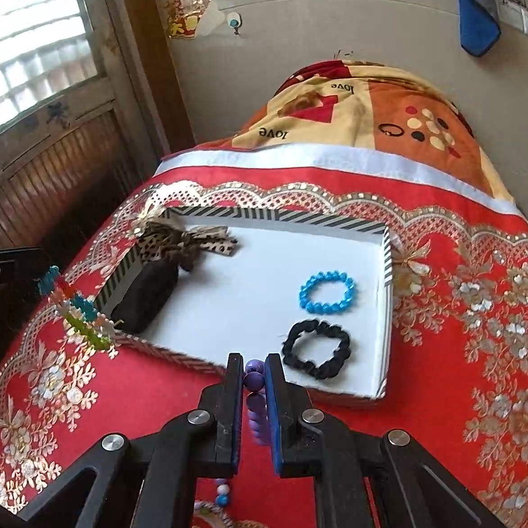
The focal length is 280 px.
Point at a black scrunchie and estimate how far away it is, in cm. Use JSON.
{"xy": [331, 367], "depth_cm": 23.3}
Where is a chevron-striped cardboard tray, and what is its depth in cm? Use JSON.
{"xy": [236, 302], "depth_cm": 31.4}
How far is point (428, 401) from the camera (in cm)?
20.3
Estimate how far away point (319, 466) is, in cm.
6.5
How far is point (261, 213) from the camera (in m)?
0.371
